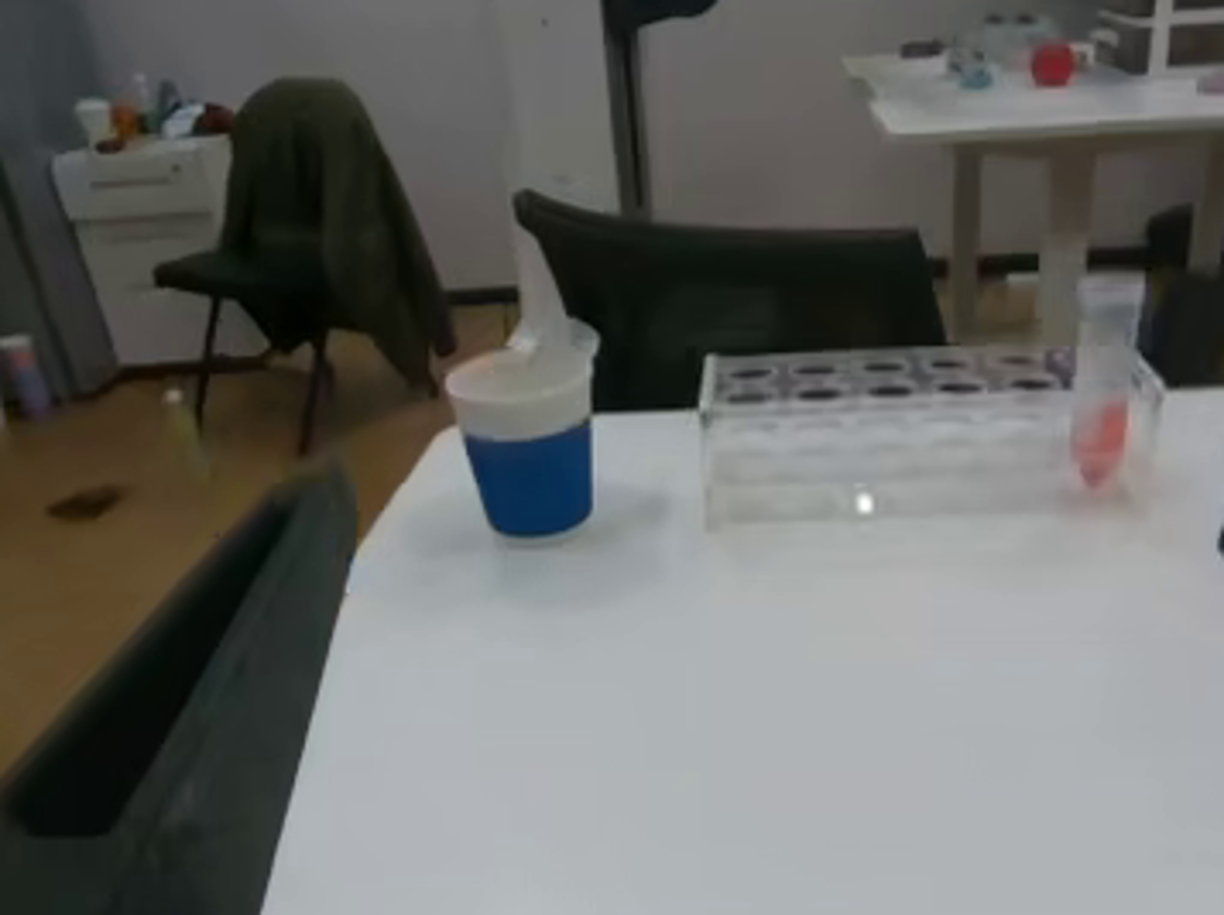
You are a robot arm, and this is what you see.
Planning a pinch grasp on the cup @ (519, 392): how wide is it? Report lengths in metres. about 0.066 metres
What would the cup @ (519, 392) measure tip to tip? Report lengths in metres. about 0.113 metres
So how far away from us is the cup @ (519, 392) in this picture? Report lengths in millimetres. about 608 millimetres
